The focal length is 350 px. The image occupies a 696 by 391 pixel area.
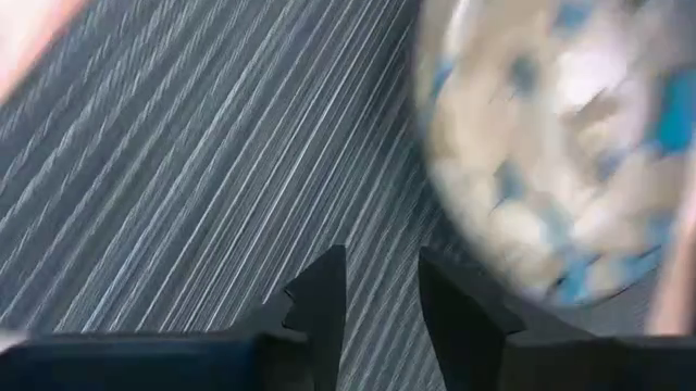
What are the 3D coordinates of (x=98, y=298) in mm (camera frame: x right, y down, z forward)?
(-87, 34, 120)

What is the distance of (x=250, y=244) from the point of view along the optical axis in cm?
14.1

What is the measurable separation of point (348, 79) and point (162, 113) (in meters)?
0.079

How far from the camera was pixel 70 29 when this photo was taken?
0.120 m

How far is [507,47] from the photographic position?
18.8cm

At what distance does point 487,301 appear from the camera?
0.070 m

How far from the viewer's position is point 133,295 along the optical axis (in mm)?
124

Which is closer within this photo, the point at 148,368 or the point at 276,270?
the point at 148,368

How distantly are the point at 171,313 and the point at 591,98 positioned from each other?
25.1 cm

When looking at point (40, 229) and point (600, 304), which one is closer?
point (40, 229)

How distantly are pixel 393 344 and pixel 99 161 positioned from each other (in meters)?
0.142

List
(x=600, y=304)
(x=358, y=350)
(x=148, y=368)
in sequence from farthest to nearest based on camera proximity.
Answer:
1. (x=600, y=304)
2. (x=358, y=350)
3. (x=148, y=368)

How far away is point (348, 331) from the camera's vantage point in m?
0.157

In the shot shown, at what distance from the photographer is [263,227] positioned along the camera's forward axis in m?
0.144

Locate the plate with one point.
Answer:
[555, 163]

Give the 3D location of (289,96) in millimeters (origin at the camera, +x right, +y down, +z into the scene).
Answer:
(-26, -44, 150)

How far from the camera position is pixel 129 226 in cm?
12.5

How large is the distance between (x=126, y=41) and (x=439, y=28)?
0.132 m
